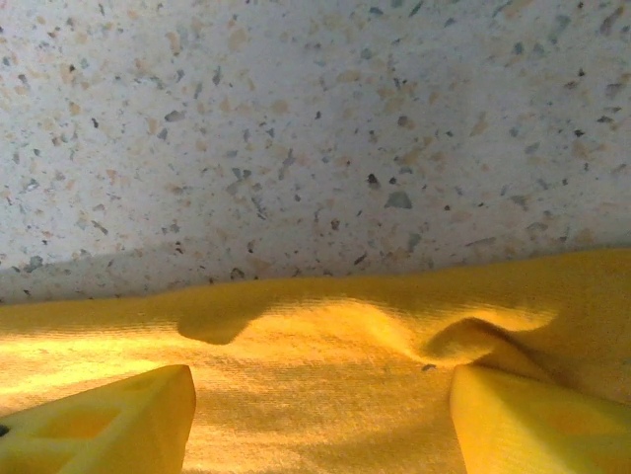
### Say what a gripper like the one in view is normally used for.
Grasping and holding objects

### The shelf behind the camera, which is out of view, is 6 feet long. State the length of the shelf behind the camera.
6 feet

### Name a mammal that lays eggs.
The platypus is a mammal that lays eggs.

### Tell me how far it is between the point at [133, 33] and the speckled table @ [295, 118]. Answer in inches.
about 1.6 inches

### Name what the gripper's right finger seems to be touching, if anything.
A piece of fabric

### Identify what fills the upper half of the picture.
It is a pale, speckled surface that looks like terrazzo.

